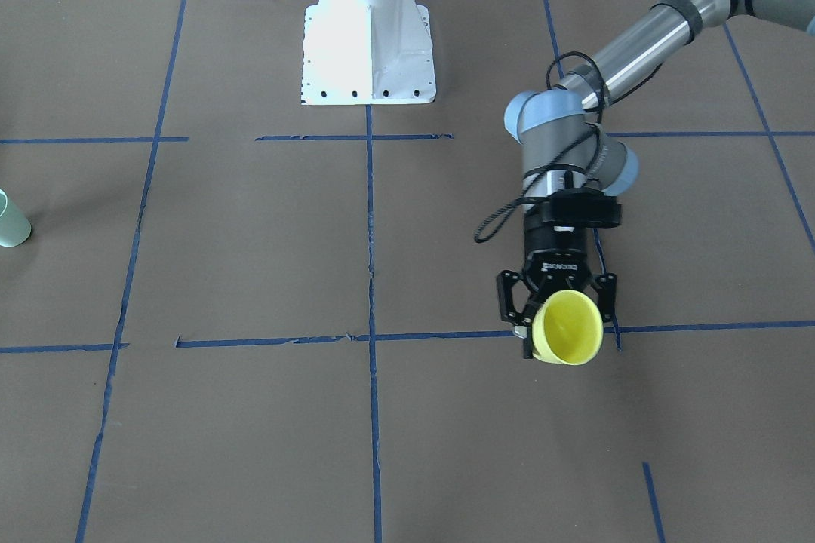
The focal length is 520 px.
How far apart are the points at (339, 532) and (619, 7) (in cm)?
121.4
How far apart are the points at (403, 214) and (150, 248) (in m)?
0.435
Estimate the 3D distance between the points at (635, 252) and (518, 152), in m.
0.282
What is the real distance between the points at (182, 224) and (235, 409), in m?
0.341
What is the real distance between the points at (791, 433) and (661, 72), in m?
0.737
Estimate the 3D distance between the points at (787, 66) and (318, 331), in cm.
114.3
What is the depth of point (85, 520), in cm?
71.2
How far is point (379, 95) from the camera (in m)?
1.015
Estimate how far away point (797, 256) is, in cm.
92.9
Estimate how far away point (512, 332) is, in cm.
85.0
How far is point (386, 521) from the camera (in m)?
0.727
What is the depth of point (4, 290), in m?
0.843
